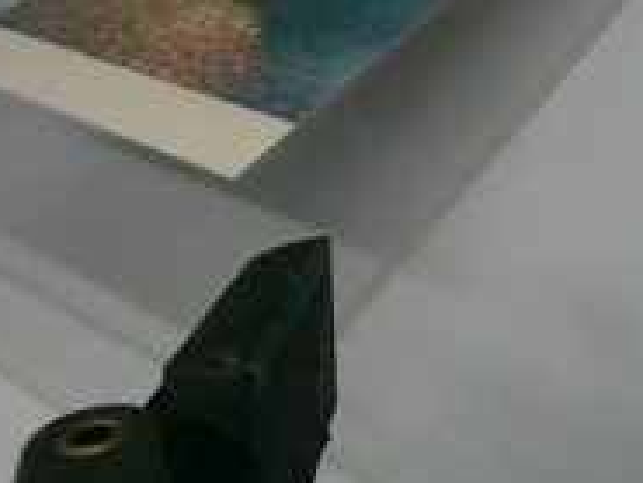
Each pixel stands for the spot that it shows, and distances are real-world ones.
Straight-line distance, the point at [575, 39] to the point at [1, 15]: 188 mm.
The point at [307, 109] has a depth from the camera of 190 mm.
The point at [470, 408] lies at roughly 187 mm from the camera.
In this image, the depth of the point at [185, 272] is roughly 245 mm.
